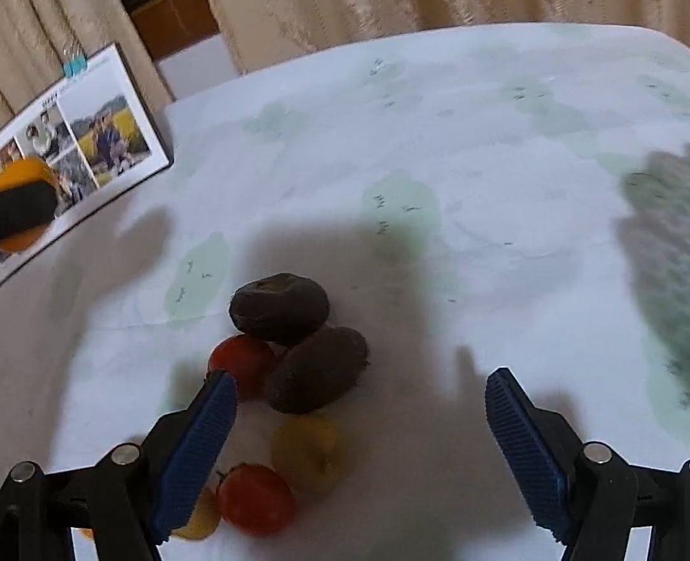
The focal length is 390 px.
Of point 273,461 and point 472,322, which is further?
point 472,322

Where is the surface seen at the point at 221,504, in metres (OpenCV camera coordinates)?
(-0.045, 0.081, 0.120)

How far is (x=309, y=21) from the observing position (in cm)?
54.2

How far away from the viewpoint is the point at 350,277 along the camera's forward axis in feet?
0.642

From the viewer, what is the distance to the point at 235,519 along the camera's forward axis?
0.371 ft

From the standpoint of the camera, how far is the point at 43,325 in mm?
257

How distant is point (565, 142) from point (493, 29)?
22.5cm

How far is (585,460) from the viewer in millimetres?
65

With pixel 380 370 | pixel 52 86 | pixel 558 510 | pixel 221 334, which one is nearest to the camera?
pixel 558 510

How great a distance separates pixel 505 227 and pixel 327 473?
0.468 ft

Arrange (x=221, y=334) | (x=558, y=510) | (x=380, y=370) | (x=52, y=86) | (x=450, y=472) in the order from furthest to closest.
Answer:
1. (x=52, y=86)
2. (x=221, y=334)
3. (x=380, y=370)
4. (x=450, y=472)
5. (x=558, y=510)

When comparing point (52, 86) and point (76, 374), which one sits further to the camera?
point (52, 86)

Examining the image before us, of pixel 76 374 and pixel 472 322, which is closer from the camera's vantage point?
pixel 472 322

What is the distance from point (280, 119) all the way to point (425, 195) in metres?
0.183

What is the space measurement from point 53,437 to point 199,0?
2.342 feet

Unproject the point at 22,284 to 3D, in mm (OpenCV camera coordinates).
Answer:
(-352, 6, 321)

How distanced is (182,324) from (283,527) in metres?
0.129

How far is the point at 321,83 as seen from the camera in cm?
35.5

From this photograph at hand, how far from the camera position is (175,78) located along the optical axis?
2.184 ft

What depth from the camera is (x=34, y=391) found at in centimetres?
20.8

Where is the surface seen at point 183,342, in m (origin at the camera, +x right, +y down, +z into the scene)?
(-0.088, 0.034, 0.200)

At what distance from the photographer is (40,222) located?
4.56 inches

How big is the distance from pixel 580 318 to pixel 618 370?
0.027 m
